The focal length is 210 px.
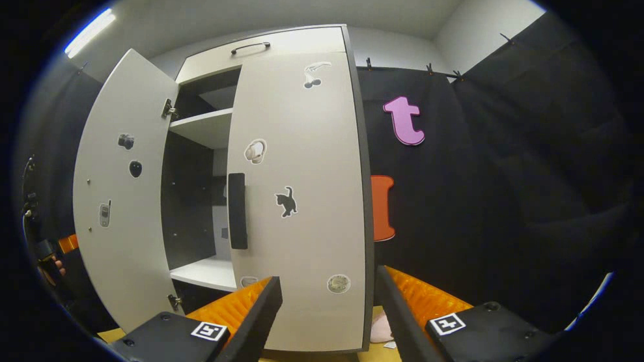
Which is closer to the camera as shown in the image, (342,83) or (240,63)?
(342,83)

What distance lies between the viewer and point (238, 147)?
373mm

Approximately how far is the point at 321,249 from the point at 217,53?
674 millimetres

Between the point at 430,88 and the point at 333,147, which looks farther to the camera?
the point at 430,88

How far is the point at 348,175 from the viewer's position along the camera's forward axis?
356 mm

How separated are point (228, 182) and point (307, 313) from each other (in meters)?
0.311

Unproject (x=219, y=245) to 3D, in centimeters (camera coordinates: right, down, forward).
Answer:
(-39.6, 28.0, 70.2)

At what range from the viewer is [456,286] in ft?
2.554

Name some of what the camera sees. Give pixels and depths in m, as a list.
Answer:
- black cat [286, 202]: 0.351 m

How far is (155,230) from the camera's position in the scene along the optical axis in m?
0.387

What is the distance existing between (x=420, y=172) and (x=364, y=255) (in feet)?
2.127

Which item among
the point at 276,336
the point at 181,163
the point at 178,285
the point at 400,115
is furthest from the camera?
the point at 400,115

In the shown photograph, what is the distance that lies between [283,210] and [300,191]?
0.048 m

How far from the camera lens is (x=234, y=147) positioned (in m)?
0.374

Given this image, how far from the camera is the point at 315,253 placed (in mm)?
336

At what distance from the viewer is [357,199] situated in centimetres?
35.0

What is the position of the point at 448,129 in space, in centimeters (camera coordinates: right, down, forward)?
(62.9, -29.2, 87.4)

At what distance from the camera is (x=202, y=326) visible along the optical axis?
0.197 feet
